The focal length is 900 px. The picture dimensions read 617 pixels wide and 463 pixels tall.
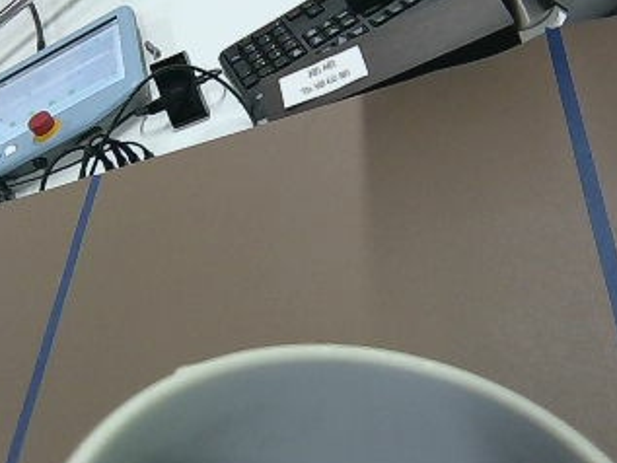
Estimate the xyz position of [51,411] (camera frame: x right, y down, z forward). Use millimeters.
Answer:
(-179, 125, 623)

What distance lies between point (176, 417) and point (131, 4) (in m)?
1.150

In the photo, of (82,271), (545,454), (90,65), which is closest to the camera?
(545,454)

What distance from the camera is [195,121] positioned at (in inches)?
38.01

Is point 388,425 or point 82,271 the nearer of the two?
point 388,425

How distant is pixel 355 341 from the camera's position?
0.560m

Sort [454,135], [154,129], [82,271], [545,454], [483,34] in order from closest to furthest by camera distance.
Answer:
[545,454], [454,135], [82,271], [483,34], [154,129]

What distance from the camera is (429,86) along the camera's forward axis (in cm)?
68.5

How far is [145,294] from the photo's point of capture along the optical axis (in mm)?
663

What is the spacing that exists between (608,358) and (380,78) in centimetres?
36.5

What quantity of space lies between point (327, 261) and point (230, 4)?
591mm

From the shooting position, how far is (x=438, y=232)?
590mm

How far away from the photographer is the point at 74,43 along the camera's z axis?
1.143 metres

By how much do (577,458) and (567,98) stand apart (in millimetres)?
519

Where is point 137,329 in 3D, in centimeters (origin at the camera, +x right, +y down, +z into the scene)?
(-12.3, 7.0, 64.2)

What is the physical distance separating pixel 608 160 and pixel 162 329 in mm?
317

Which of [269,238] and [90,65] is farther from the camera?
[90,65]

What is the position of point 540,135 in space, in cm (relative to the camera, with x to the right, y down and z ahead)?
(15.4, -6.5, 61.0)

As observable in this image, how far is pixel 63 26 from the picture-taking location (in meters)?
1.256

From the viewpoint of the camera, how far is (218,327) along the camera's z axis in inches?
24.09

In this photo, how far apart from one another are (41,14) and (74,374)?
841 mm

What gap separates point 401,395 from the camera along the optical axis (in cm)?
14.7

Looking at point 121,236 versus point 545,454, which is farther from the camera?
point 121,236
